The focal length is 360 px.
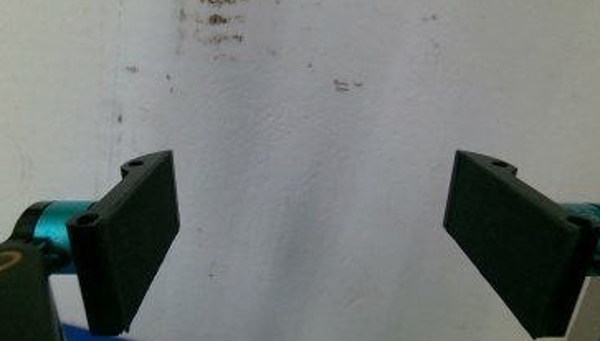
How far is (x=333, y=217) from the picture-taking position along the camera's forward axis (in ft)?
0.722

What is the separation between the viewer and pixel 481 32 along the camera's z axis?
0.195 metres

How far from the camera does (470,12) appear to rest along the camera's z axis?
193 millimetres

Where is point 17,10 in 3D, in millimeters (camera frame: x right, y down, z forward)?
(-175, -99, 210)

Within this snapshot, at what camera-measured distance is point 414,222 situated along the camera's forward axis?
0.217 m

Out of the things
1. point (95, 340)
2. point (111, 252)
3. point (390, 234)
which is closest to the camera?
point (111, 252)

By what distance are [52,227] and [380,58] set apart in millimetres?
176

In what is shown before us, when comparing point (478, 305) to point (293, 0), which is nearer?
point (293, 0)

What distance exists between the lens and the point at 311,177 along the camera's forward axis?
8.52 inches

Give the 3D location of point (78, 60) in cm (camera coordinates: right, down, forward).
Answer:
(-13.8, -6.8, 21.3)

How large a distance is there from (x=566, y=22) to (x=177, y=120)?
0.219m

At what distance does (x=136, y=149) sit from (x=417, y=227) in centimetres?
17.9

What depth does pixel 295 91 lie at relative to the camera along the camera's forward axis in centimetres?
20.7

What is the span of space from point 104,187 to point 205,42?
11.4cm

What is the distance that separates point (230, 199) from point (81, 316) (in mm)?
144

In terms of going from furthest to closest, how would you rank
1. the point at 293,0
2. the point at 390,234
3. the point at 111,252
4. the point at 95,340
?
the point at 95,340, the point at 390,234, the point at 293,0, the point at 111,252

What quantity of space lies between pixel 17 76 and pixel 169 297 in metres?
0.174

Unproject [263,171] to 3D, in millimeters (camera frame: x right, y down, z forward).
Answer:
(-22, 0, 218)

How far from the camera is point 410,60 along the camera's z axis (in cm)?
20.0

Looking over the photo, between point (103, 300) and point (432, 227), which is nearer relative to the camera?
point (103, 300)

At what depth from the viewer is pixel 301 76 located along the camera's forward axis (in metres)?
0.205

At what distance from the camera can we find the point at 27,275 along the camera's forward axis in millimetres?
59
